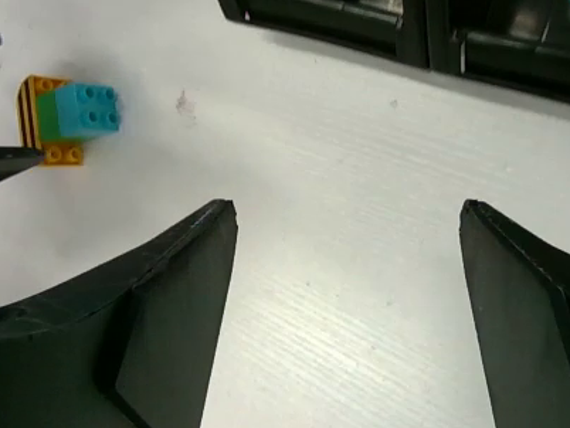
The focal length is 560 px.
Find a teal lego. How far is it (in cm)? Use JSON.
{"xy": [74, 111], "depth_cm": 35.3}
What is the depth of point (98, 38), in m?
0.389
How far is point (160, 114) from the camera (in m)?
0.362
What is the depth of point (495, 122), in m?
0.271
